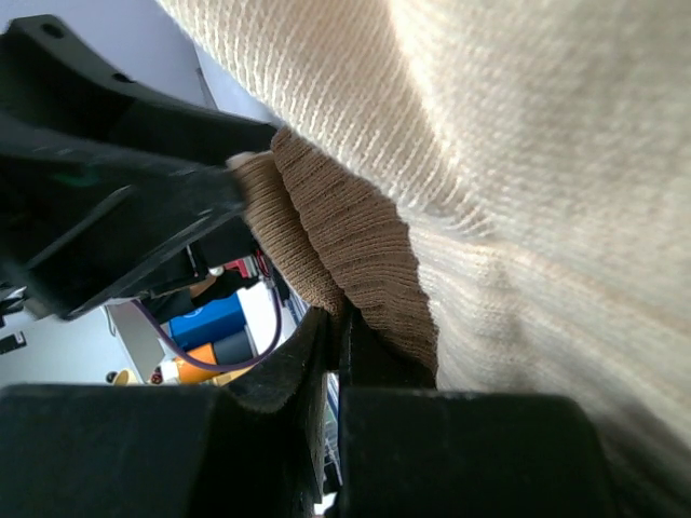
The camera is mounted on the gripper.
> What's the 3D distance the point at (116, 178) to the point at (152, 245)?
2.4 centimetres.
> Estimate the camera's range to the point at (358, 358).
9.1 centimetres.
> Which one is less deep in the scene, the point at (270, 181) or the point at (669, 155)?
The point at (669, 155).
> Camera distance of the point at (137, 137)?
17.4 centimetres.
